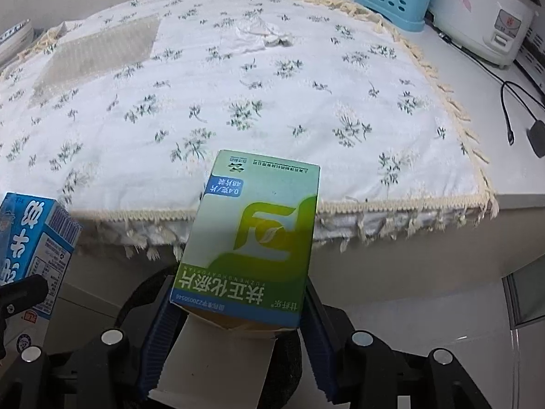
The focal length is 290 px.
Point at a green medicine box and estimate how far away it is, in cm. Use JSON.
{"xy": [257, 240], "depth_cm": 10.8}
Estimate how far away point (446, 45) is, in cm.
37.2
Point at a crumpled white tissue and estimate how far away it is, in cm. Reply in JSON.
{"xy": [257, 35], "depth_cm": 33.5}
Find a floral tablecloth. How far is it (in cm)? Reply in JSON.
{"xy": [215, 106], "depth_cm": 28.9}
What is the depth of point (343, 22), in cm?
38.4
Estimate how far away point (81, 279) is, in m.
0.57
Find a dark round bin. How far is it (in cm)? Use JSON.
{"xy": [280, 379], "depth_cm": 37.7}
